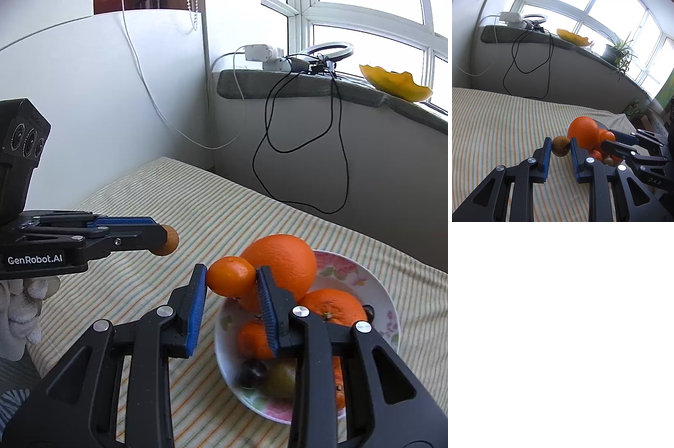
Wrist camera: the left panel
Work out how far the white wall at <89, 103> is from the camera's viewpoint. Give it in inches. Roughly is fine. The white wall at <89, 103> sits about 12 in away.
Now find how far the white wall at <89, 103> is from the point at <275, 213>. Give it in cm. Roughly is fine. They're about 41 cm apart.
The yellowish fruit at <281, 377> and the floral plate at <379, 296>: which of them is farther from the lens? The floral plate is deeper.
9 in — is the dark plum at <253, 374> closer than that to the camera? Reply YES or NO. YES
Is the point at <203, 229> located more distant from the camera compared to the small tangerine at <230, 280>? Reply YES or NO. YES
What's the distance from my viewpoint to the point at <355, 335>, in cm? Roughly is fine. Around 6 cm.
